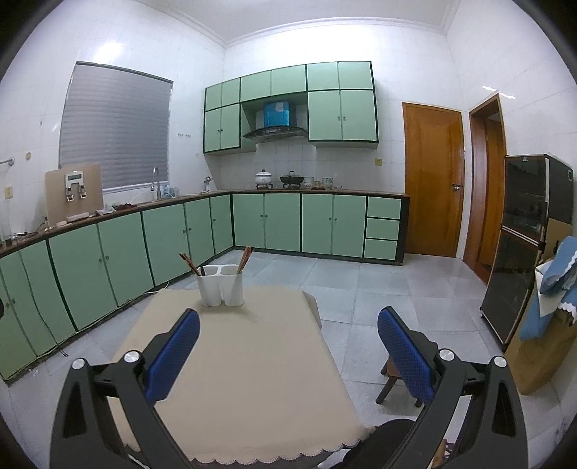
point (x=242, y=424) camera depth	11.9 inches.
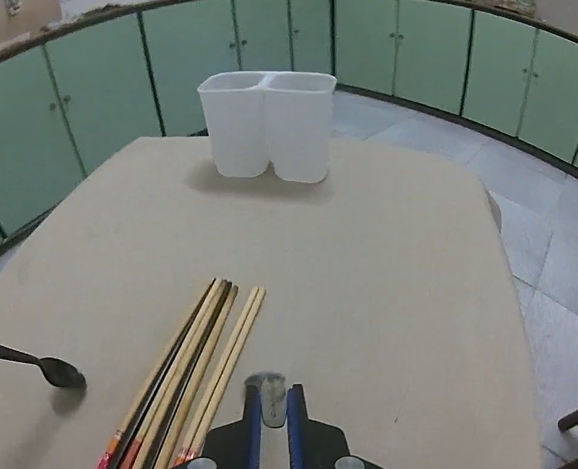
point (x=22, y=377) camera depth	9.8 inches.
